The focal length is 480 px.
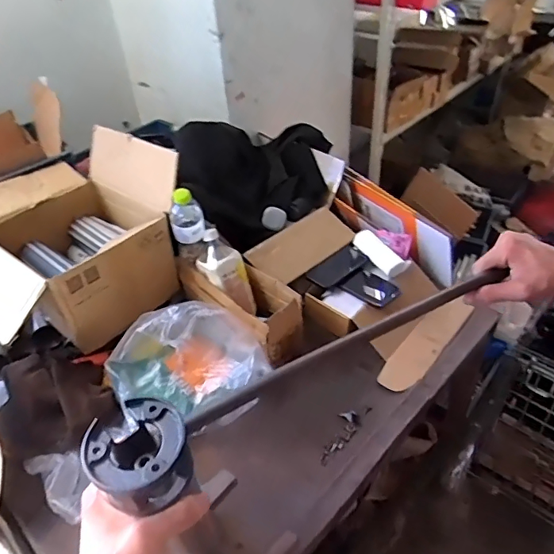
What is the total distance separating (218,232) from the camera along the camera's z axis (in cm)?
100.9

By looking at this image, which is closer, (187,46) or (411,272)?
(411,272)

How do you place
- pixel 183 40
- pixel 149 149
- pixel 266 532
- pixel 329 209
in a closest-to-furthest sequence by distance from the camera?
pixel 266 532 → pixel 149 149 → pixel 329 209 → pixel 183 40

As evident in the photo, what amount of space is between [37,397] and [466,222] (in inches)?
79.76

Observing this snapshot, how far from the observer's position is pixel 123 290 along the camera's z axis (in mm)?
978

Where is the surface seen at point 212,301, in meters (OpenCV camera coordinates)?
(-0.136, 0.051, 1.009)

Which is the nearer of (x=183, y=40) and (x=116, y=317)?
(x=116, y=317)

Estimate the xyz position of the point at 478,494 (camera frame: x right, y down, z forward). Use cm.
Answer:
(59.7, 64.2, 141.8)

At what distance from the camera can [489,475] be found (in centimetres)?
143.4

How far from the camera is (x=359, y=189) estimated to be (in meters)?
1.291

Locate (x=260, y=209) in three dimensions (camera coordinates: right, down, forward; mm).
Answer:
(-41, -172, 1216)

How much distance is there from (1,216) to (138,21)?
877mm

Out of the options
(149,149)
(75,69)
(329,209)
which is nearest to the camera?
(149,149)

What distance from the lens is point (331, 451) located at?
0.885 metres

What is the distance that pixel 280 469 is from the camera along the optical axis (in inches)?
32.64

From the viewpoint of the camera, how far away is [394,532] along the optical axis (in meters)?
1.349

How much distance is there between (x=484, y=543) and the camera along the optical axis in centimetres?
135.9

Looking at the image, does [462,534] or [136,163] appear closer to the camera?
[136,163]

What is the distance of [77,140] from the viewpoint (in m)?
1.796

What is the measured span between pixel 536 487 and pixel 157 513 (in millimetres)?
1304

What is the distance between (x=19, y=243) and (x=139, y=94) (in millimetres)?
891

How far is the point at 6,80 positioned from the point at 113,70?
0.397m

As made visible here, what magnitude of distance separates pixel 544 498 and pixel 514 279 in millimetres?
1080
